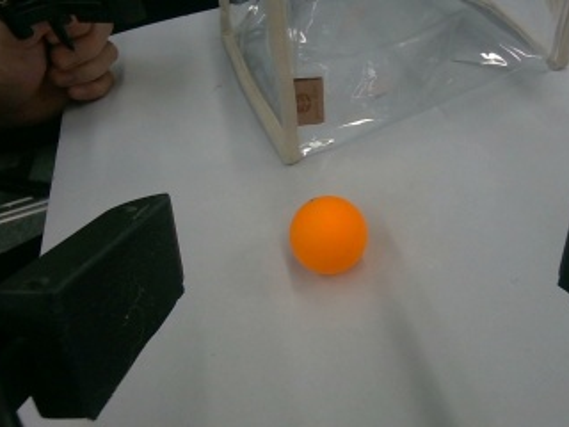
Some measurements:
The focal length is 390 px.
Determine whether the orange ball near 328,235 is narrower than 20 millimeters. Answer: No.
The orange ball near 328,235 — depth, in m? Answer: 0.186
